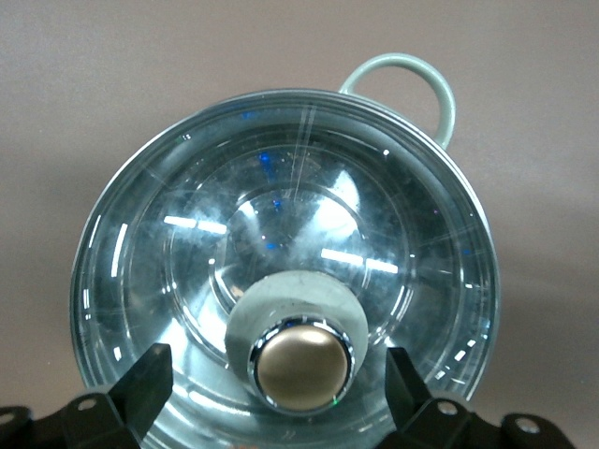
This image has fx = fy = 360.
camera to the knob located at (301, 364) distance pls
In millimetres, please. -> 142 mm
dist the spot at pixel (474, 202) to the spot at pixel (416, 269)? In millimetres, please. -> 60 mm
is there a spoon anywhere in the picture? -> no, there's no spoon
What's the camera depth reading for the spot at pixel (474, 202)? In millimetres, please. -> 199 mm
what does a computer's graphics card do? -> it handles the work of drawing images and video for the screen.
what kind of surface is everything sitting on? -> a plain brownish surface
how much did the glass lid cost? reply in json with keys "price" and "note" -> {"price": null, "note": "can't tell the price from a photo"}
